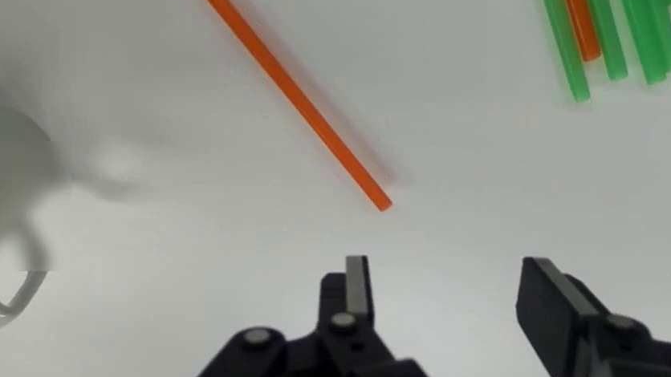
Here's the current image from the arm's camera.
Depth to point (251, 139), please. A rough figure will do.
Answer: 0.30 m
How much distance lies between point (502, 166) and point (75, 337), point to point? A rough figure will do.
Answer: 0.30 m
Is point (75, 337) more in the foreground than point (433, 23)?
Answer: no
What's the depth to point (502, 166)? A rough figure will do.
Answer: 0.28 m
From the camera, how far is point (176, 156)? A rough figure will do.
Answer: 0.31 m
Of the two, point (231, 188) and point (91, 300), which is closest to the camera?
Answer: point (231, 188)
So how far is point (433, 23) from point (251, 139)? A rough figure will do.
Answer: 0.11 m
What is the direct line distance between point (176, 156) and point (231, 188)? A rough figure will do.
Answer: 0.04 m
